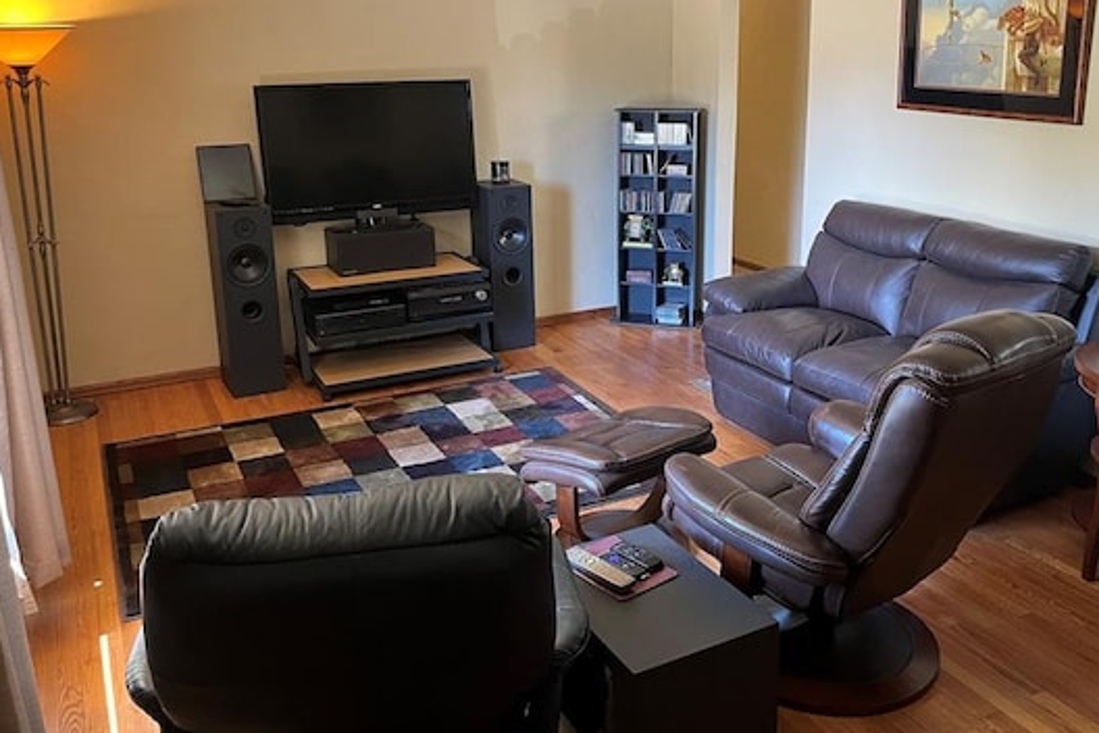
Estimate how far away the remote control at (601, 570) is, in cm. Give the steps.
Edges: (566, 552), (632, 587)
True size across the line of sight ≈ 18.8 cm
Size in pixels = √((632 − 566)² + (587 − 552)²) = 75 px
Focal length ≈ 970 px
Distance from the camera = focal length × true size / size in pixels = 970 × 18.8 / 75 = 243.1 cm
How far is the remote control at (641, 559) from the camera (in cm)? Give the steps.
Edges: (612, 552), (663, 564)
True size across the line of sight ≈ 13.4 cm
Size in pixels = √((663 − 612)² + (564 − 552)²) = 52 px
Distance from the camera = focal length × true size / size in pixels = 970 × 13.4 / 52 = 250.0 cm
